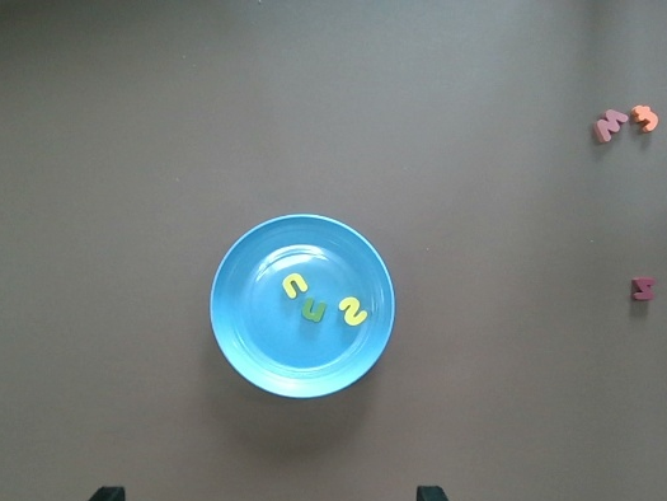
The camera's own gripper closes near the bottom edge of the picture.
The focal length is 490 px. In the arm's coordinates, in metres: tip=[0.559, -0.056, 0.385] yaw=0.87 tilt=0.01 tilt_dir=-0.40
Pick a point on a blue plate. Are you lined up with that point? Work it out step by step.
Blue plate: at (297, 342)
Going straight down, the gripper lands at: (293, 331)
Gap right in the picture ≈ 0.005 m
Gap up in the picture ≈ -0.013 m
Picture right, in the arm's axes = (cos(yaw), sin(yaw)) = (cos(0.87), sin(0.87)) = (0.645, 0.764)
Picture up, in the arm's axes = (-sin(yaw), cos(yaw)) = (-0.764, 0.645)
Move = gap right × picture right + gap up × picture up = 0.005 × (0.645, 0.764) + (-0.013) × (-0.764, 0.645) = (0.013, -0.005) m
New position = tip + move = (0.559, -0.056) + (0.013, -0.005) = (0.572, -0.061) m
Length of the move = √(0.013² + (-0.005)²) = 0.014 m
Lined up (within 0.02 m)? 0.014 < 0.02, so yes
